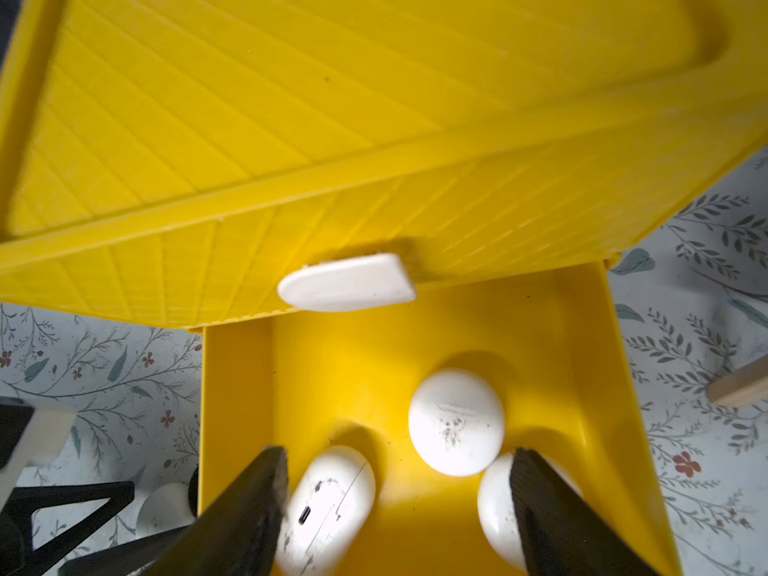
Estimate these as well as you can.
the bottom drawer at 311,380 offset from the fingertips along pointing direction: 3.6 inches
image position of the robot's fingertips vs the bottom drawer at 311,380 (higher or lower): Lower
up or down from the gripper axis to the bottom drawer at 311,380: Down
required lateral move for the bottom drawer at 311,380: Left
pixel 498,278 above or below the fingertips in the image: Above
